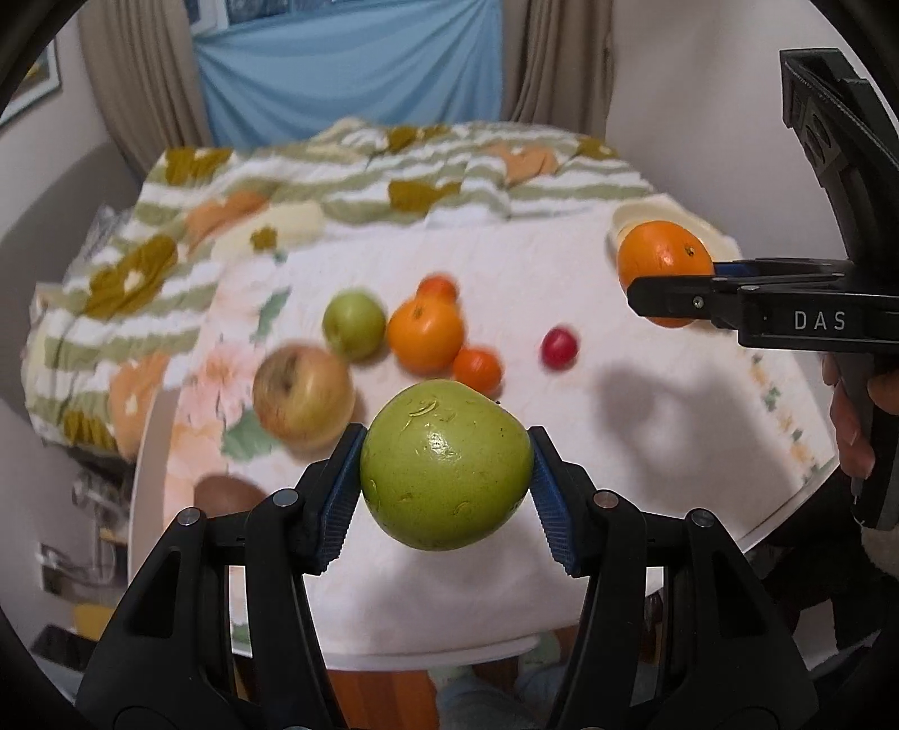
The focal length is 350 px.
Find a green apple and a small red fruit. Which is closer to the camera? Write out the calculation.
Green apple: at (448, 462), depth ≈ 8.8 cm
Small red fruit: at (560, 346), depth ≈ 25.6 cm
Compare the depths: 8.8 < 25.6
Closer: green apple
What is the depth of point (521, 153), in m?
0.899
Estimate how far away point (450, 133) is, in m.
1.011
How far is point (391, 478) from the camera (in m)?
0.089
